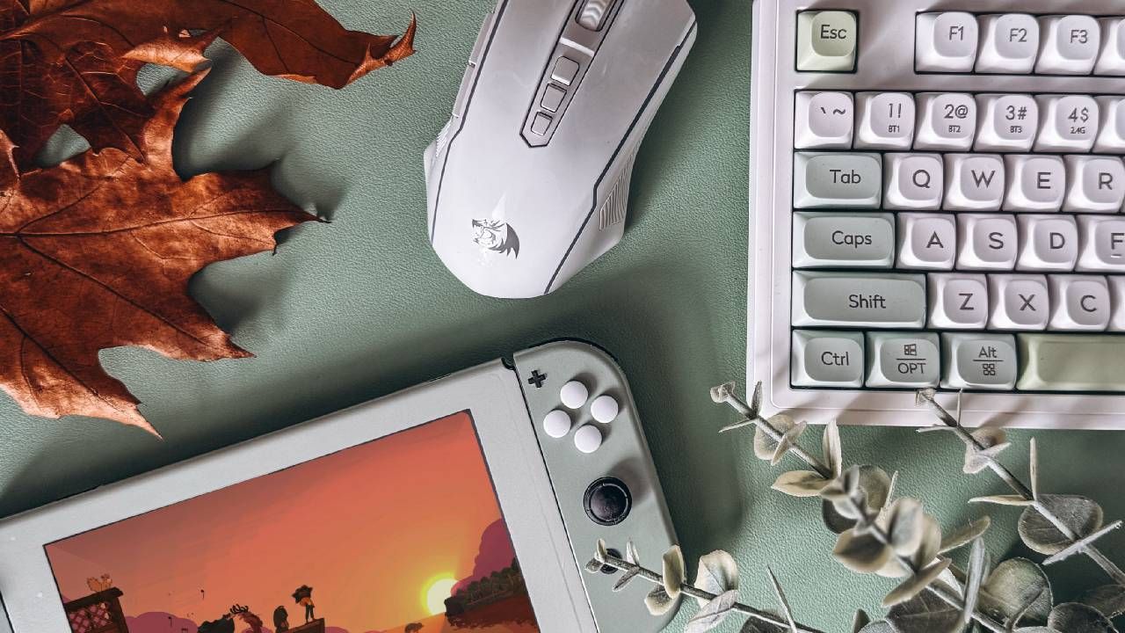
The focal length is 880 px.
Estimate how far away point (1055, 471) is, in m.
0.317
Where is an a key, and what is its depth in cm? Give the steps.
Pixel: (859, 300)
Endpoints: (794, 299), (925, 301)
Apparent size = √((925 - 794)² + (301 - 299)²) = 131 px
Physical size ≈ 4.1 cm
Distance = focal length · physical size / apparent size = 880 · 4.1 / 131 = 27.5 cm
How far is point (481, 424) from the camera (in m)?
0.314
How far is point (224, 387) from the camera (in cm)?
33.1
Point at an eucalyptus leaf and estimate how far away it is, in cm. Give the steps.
Pixel: (1067, 513)
Endpoints: (1019, 536), (1100, 507)
Apparent size = √((1100 - 1019)² + (536 - 507)²) = 86 px
Physical size ≈ 2.6 cm
Distance = focal length · physical size / apparent size = 880 · 2.6 / 86 = 26.6 cm
